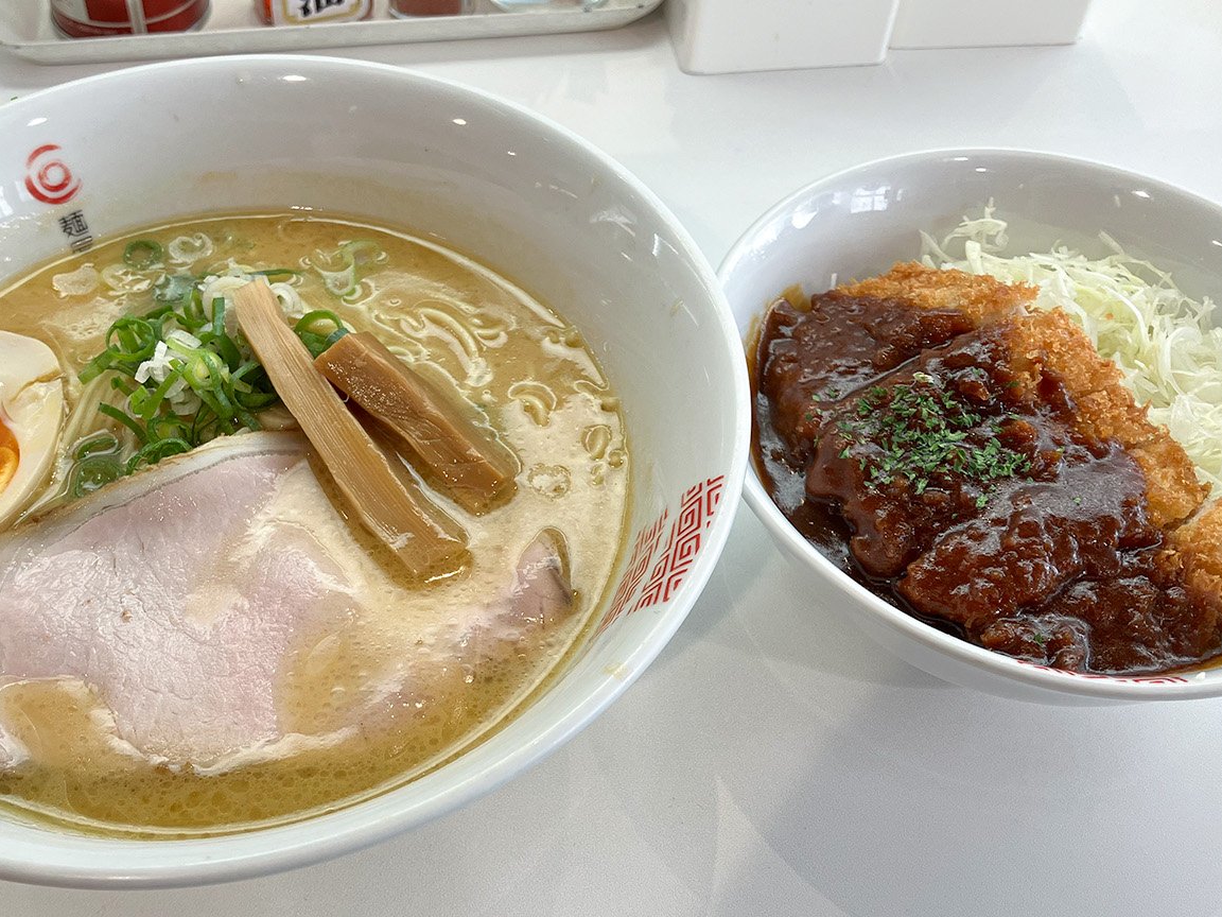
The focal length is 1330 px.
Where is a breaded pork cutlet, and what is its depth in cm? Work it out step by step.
Location: (1057, 501)
Opposite edges: (809, 312), (1217, 641)
Size in the image = √((1217 - 809)² + (641 - 312)²) = 524 px
Physical size ≈ 10.9 cm
Depth = focal length · physical size / size in the image = 1330 · 10.9 / 524 = 27.7 cm
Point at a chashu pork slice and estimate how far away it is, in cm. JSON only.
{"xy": [180, 624], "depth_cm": 26.0}
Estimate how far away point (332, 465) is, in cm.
28.4
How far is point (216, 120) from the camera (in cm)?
31.7
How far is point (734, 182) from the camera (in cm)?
39.3
